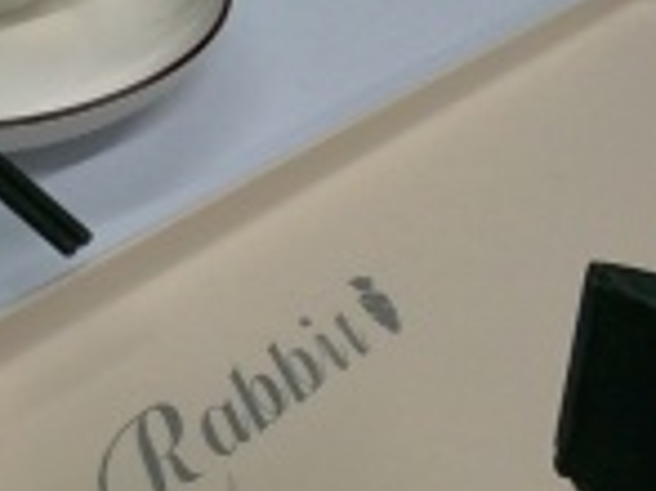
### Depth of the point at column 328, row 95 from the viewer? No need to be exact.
34 cm.

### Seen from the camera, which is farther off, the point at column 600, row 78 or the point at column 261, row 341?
The point at column 600, row 78.

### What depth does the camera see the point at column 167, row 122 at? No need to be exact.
31 cm.

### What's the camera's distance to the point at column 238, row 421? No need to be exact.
23 cm.

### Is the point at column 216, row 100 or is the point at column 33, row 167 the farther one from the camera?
The point at column 216, row 100.

